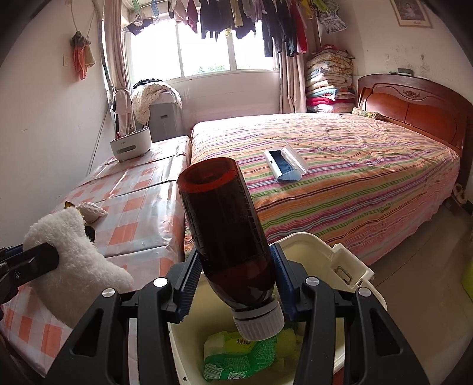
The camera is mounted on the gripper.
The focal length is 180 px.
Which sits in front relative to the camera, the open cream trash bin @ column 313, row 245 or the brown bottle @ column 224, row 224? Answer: The brown bottle.
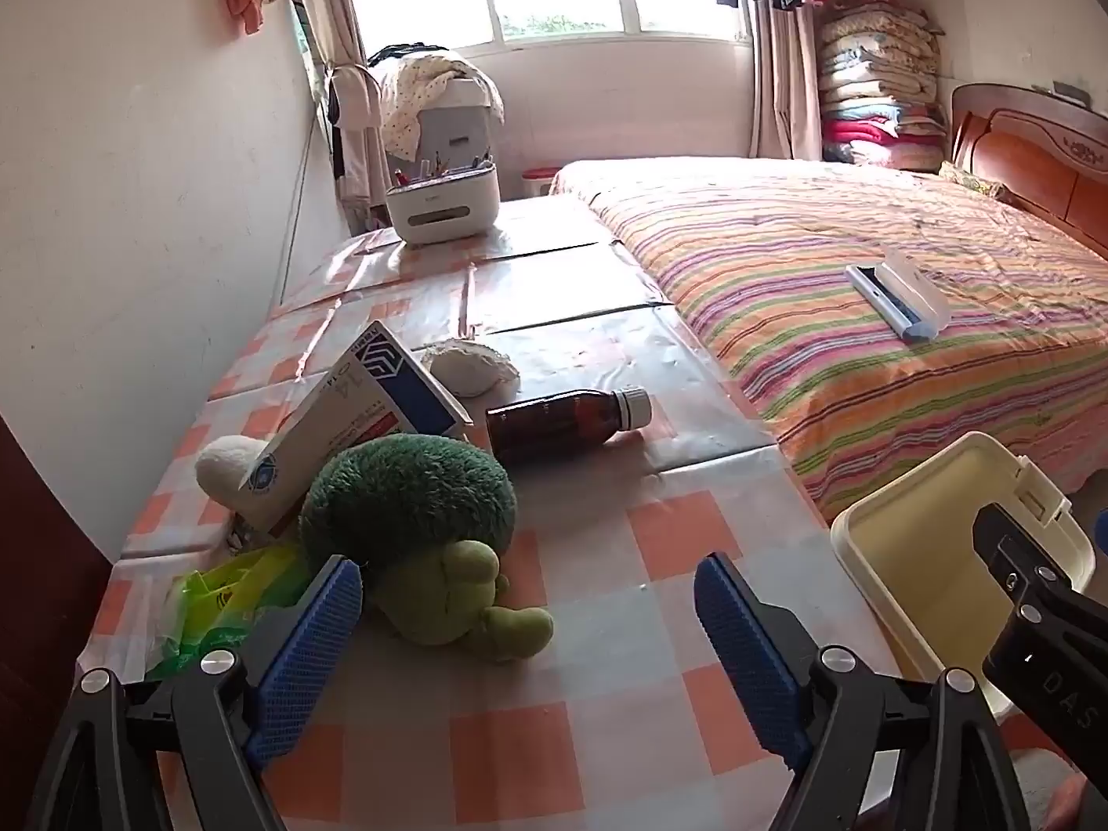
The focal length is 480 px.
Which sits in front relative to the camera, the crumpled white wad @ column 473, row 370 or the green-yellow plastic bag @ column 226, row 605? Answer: The green-yellow plastic bag.
